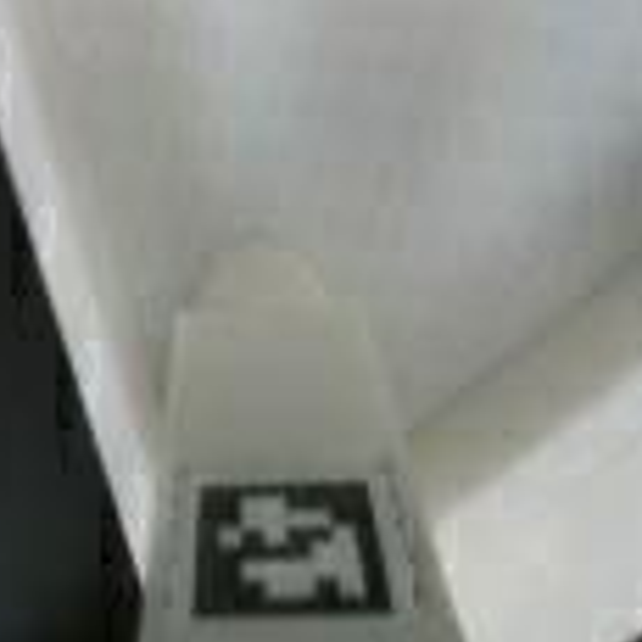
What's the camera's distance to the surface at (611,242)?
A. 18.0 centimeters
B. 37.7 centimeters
A
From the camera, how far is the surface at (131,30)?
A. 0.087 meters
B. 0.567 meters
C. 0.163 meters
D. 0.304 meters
C
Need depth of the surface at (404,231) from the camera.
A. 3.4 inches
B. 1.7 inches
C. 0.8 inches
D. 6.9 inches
D
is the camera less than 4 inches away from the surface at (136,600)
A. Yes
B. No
B
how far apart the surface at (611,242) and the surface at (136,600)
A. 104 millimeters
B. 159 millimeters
A
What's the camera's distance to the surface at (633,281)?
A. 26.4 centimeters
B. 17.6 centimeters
B
